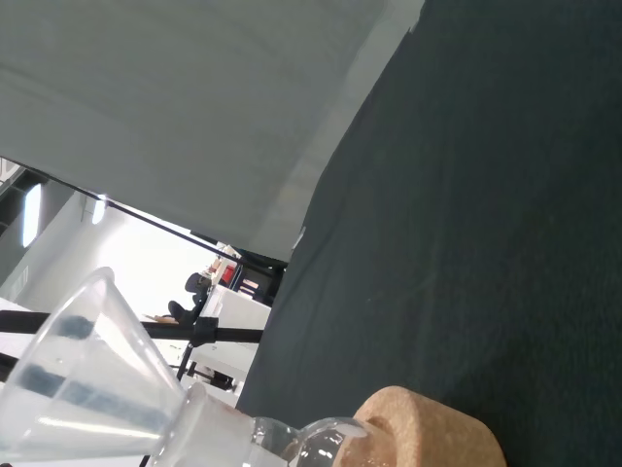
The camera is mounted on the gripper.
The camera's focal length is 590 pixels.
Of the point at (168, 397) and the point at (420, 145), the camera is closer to the point at (168, 397).
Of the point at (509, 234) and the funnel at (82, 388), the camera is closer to the funnel at (82, 388).
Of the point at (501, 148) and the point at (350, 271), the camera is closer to the point at (501, 148).
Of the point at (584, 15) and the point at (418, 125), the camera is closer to the point at (584, 15).
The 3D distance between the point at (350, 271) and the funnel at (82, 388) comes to 13 in.
